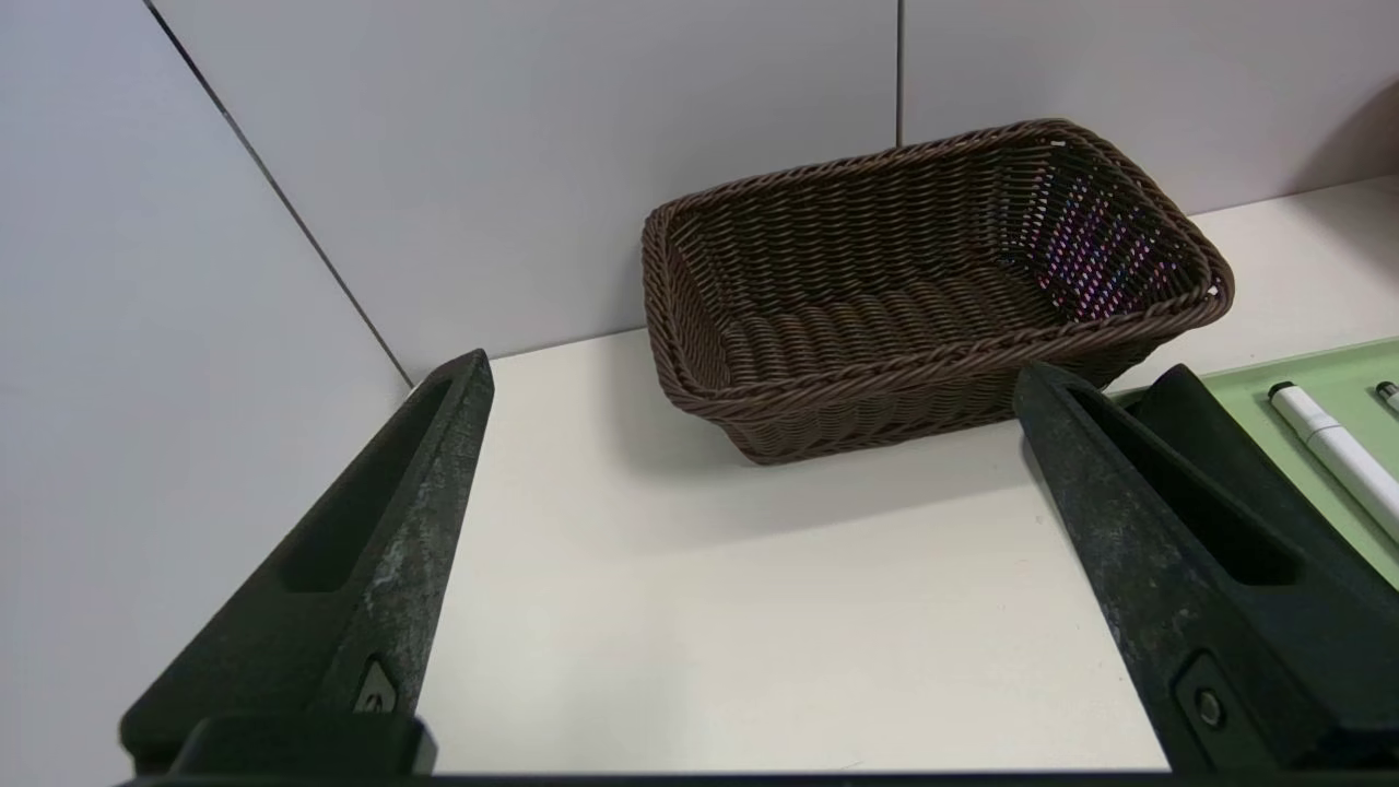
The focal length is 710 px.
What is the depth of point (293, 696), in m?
0.062
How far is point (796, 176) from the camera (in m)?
0.469
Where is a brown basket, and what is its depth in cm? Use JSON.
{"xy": [867, 280], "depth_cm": 51.9}
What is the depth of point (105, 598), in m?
0.287
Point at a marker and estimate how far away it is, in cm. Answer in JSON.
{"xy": [1328, 441], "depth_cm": 36.9}
